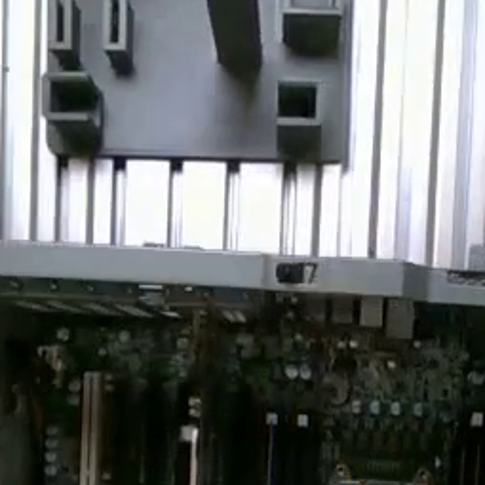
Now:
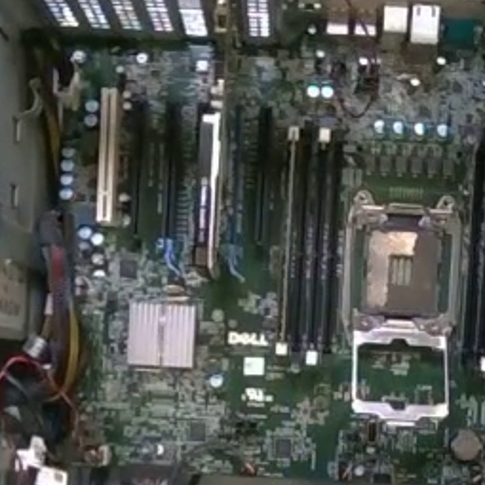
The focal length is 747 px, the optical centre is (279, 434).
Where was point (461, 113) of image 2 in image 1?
[437, 388]
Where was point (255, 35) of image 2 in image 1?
[235, 321]
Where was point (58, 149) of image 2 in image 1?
[42, 429]
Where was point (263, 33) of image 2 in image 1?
[242, 320]
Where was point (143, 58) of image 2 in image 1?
[125, 335]
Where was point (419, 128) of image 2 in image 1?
[395, 407]
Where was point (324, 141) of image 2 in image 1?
[302, 426]
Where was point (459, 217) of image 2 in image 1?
out of view
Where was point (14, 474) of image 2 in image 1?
out of view
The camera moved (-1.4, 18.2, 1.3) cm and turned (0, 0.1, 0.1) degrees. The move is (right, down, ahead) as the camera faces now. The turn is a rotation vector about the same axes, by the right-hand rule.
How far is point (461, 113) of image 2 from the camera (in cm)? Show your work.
Same point in image 1: (437, 388)
Lens distortion: small
Corrected for the turn = (437, 388) rotated by (0, -0.1, -0.1) degrees = (436, 388)
Shift in y = 388 - 113 = 275 px
Pixels from centre = 388 - 434 = -46 px
Depth = (focal length * move down - pixels from centre * move ahead) / shift = (747 * 18.2 - (-46) * 1.3) / 275 = (13595.4 - (-59.8)) / 275 = 13655.2 / 275 = 49.7 cm
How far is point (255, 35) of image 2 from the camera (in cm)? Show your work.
Same point in image 1: (235, 321)
Lens distortion: small
Corrected for the turn = (235, 321) rotated by (0, -0.1, -0.1) degrees = (233, 321)
Shift in y = 321 - 35 = 286 px
Pixels from centre = 321 - 434 = -113 px
Depth = (focal length * move down - pixels from centre * move ahead) / shift = (747 * 18.2 - (-113) * 1.3) / 286 = (13595.4 - (-146.9)) / 286 = 13742.3 / 286 = 48.0 cm
